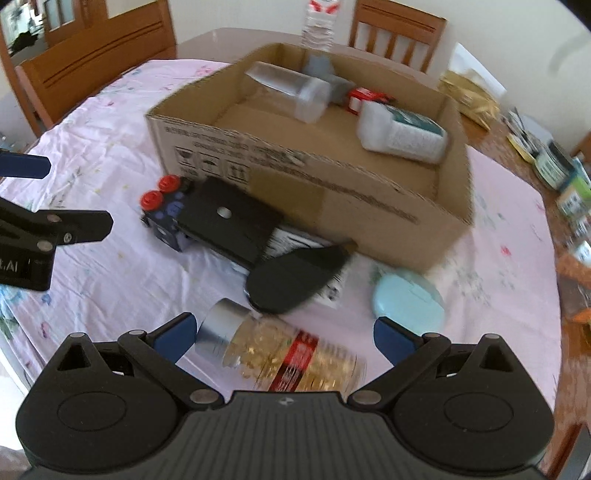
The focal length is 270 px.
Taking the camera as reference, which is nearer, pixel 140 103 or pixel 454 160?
pixel 454 160

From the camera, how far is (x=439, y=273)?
0.21 meters

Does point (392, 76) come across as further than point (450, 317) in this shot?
Yes

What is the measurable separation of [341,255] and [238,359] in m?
0.11

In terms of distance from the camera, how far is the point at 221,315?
0.396ft

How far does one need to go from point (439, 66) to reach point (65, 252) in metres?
1.38

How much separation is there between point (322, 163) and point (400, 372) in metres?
0.12

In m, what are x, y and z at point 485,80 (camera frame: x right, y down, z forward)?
(0.349, -0.303, 0.310)

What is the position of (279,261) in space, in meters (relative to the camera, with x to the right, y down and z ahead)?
(-0.005, 0.005, 0.182)

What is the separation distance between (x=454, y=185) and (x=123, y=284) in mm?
277

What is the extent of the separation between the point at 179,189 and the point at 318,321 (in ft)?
0.48

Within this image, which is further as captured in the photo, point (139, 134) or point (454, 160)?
point (139, 134)

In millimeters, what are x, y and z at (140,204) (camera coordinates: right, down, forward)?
(-114, -39, 192)

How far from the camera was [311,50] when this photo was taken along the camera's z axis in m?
0.29

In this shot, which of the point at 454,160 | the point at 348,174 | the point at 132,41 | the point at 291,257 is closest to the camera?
the point at 348,174

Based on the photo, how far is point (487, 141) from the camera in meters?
0.36

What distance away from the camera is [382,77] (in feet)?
0.94

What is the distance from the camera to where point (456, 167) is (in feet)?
0.65

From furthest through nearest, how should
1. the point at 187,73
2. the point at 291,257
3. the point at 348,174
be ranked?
the point at 187,73 > the point at 291,257 > the point at 348,174

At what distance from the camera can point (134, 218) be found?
217 mm

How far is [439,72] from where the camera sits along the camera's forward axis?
2.907 feet

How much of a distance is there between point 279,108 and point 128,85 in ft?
0.97

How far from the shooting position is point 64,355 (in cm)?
6.1
